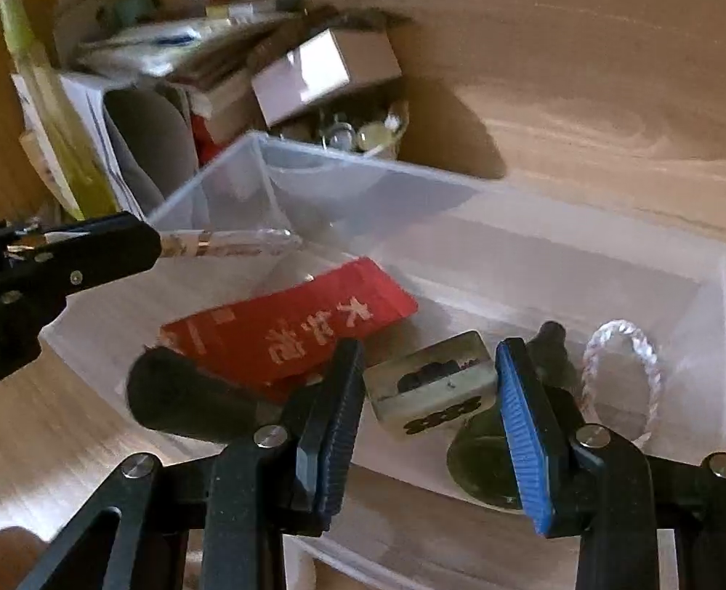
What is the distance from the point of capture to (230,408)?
13.3 centimetres

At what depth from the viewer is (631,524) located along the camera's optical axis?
0.052 m

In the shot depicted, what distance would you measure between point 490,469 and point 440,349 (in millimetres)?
51

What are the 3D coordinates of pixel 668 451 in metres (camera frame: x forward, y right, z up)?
(0.143, 0.120, -0.068)

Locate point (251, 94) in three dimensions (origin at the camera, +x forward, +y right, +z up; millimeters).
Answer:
(275, -79, 131)

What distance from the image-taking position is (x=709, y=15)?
0.493 ft

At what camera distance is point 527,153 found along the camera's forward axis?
281mm

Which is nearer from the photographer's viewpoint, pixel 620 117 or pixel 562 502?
pixel 562 502

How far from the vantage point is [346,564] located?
99mm

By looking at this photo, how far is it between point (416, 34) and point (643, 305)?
0.218 metres

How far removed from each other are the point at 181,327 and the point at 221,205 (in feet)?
0.241

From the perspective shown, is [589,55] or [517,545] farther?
[589,55]

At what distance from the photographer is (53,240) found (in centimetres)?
13.1

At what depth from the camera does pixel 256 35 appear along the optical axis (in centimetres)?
24.4

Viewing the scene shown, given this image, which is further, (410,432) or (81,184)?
(81,184)

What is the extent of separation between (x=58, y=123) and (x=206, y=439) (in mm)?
273

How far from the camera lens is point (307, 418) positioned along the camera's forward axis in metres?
0.090

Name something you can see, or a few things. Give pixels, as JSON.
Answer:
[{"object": "clear plastic bin", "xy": [508, 224]}]
